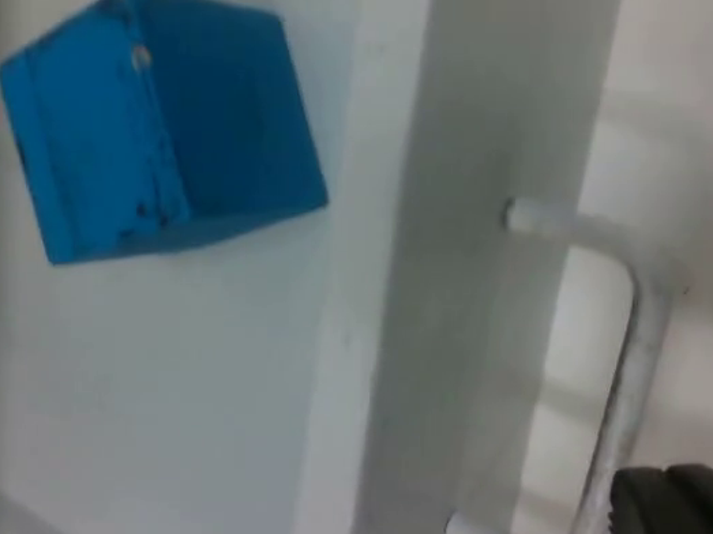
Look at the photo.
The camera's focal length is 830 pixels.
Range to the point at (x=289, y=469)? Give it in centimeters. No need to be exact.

23 cm

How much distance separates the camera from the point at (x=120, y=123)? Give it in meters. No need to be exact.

0.18 m

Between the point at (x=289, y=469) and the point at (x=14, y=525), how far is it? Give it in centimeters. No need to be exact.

14 cm

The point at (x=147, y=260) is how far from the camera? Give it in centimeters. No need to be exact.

26 cm

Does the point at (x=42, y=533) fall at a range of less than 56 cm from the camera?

yes

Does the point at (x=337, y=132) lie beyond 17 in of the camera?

no

